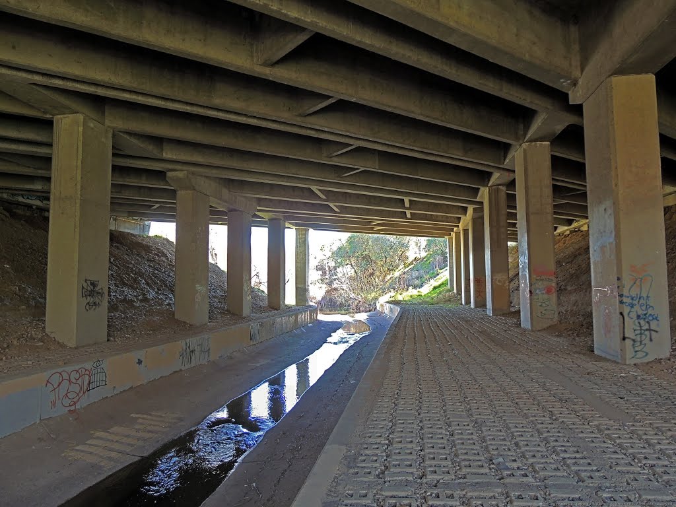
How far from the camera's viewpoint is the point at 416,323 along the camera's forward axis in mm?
15742

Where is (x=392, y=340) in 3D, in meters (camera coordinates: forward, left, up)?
(11.02, -1.47, -2.34)

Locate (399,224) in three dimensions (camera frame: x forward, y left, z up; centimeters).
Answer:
(2764, -418, 194)

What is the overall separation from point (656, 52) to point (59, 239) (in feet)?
38.1

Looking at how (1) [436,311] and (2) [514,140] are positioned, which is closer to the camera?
(2) [514,140]

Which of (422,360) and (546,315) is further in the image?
(546,315)

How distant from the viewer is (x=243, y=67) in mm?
7117

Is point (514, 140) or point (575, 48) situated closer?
point (575, 48)

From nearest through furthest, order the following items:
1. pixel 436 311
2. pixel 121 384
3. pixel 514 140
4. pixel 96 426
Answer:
pixel 96 426, pixel 121 384, pixel 514 140, pixel 436 311

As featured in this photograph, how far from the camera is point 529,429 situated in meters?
3.91

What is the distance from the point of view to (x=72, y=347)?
8.41m

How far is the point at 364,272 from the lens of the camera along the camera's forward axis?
142 feet

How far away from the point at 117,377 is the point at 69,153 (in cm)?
501

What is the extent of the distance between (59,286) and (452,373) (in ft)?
26.7

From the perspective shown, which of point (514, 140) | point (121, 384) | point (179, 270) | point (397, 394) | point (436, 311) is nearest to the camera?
point (397, 394)

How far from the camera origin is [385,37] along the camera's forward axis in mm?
6637

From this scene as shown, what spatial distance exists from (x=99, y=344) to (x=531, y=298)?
11000 millimetres

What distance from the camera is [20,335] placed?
8188 mm

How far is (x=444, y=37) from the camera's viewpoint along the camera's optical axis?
6309mm

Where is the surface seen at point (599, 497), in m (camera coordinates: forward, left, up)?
(2.66, -1.70, -1.59)

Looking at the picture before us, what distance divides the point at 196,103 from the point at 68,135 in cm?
306

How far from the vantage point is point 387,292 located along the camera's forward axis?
4334cm

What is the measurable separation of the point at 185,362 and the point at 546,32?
10.4m
